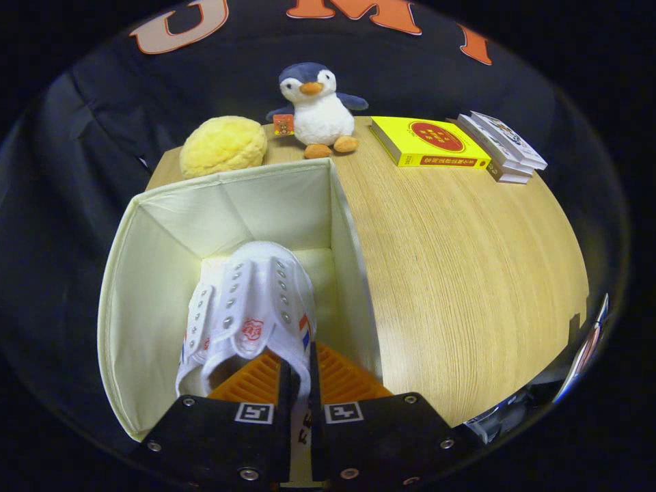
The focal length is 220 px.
**Between the table seen at 456,273 and the navy-and-white penguin seen at 318,109, what's the distance (inches)? A rough figure will do. Just the number.**
15

**Between the storage box seen at 141,273 and the yellow plush seen at 223,145, what's the distance (inches)? A rough figure will do. Just the number.**
10

**Between the yellow book seen at 427,142 and the surface at 415,346, what's the distance (inches)? A rough figure will do. Just the number.**
17

**Between the surface at 447,357 and the surface at 313,236, what's the distance (inches)? A rough figure will do. Just the number.**
10

